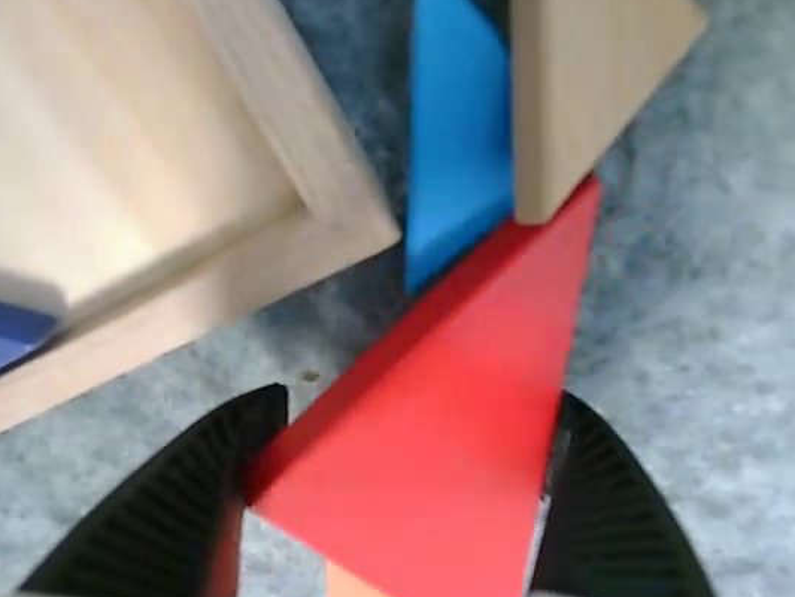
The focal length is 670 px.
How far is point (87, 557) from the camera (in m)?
0.080
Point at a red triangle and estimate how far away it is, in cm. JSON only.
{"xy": [425, 458], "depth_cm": 10.3}
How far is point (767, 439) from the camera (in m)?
0.124
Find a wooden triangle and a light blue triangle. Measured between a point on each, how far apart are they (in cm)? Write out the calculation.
Wooden triangle: at (604, 18), depth ≈ 8.3 cm
Light blue triangle: at (461, 138), depth ≈ 9.4 cm
Offset in the image plane ≈ 2.0 cm
Depth offset = 9.4 - 8.3 = 1.1 cm
Total distance = √(offset in the image plane² + depth offset²) = √(2.0² + 1.1²) = 2.3 cm
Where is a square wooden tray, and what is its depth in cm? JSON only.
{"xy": [103, 136], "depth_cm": 10.6}
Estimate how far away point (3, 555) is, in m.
0.157
